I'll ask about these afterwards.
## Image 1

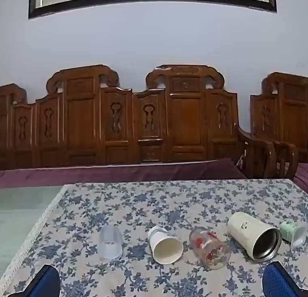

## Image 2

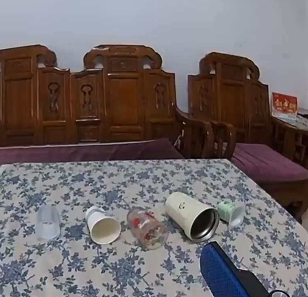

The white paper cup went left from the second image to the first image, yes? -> no
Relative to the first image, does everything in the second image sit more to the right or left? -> left
